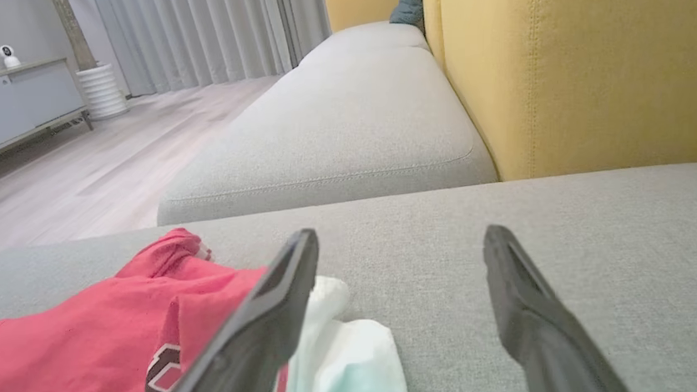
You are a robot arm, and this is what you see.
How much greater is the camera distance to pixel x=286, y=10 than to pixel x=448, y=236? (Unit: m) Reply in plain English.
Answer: 3.24 meters.
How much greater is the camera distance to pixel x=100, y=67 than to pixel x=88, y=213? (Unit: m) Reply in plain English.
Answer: 1.57 meters.
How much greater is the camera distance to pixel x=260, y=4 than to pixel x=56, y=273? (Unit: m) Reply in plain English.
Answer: 3.13 meters.
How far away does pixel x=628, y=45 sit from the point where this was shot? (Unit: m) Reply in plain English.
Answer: 0.44 meters.
